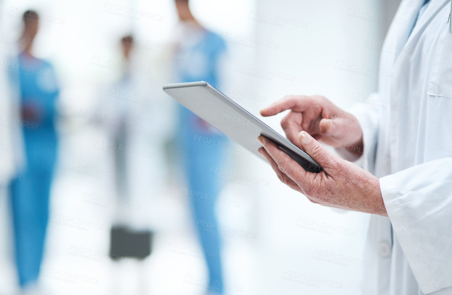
Input: Compute the depth of the blue scrub pant @ (204,188) in camera coordinates. Answer in a sentence.
Output: The estimated depth of the blue scrub pant @ (204,188) from the camera is 2.05 metres.
Input: What distance is the blurred figure in background @ (36,155) from the camera at? Answer in a sentence.
Output: The estimated depth of the blurred figure in background @ (36,155) from the camera is 2.09 metres.
Input: camera to point (423,181) distance pls
Answer in a sentence.
Output: The estimated depth of point (423,181) from the camera is 0.79 metres.
Input: is point (358,38) nearer to camera compared to point (448,243)
Write 1 for yes and 0 for no.
Output: 0
Input: Report the depth value at point (193,210). Answer in a sentence.
Output: From the lens, point (193,210) is about 2.01 metres away.
Input: dist the blurred figure in background @ (36,155) to the blue scrub pant @ (204,188)? Answer in a sentence.
Output: distance from the blurred figure in background @ (36,155) to the blue scrub pant @ (204,188) is roughly 0.99 metres
